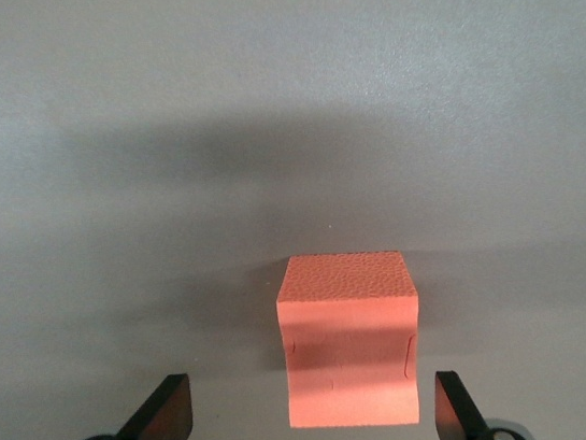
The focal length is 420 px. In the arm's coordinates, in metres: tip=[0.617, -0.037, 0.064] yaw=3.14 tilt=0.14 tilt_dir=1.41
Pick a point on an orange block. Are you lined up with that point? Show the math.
Orange block: at (348, 337)
Going straight down, the gripper lands at: (317, 354)
Gap right in the picture ~ 0.014 m
Gap up in the picture ~ 0.008 m
Picture right, in the arm's axes = (cos(yaw), sin(yaw)) = (cos(3.14), sin(3.14)) = (-1.000, 0.002)
Picture up, in the arm's axes = (-sin(yaw), cos(yaw)) = (-0.002, -1.000)
Move = gap right * picture right + gap up * picture up = 0.014 * (-1.000, 0.002) + 0.008 * (-0.002, -1.000) = (-0.014, -0.008) m
New position = tip + move = (0.617, -0.037) + (-0.014, -0.008) = (0.603, -0.045) m
Length of the move = sqrt((-0.014)**2 + (-0.008)**2) = 0.016 m
Lined up (within 0.02 m)? 0.016 < 0.02, so yes
